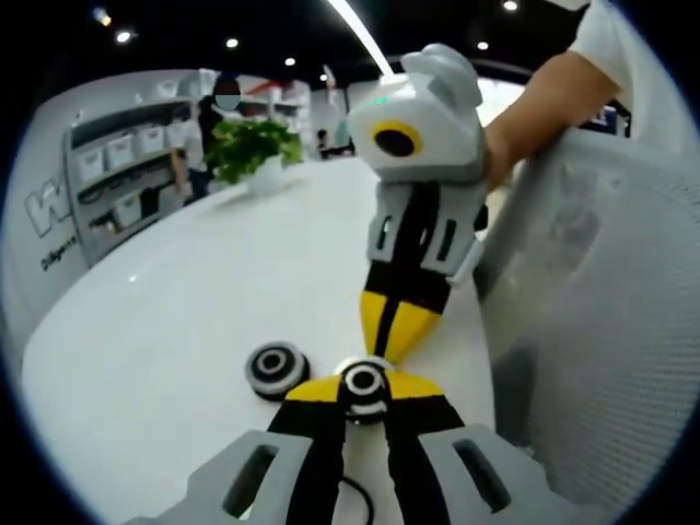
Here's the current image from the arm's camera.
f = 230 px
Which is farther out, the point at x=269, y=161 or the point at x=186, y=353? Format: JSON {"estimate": "point at x=269, y=161"}
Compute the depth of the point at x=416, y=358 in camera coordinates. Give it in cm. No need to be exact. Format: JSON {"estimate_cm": 15}
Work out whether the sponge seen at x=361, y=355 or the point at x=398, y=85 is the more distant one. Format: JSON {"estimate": null}
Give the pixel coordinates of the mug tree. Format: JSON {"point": null}
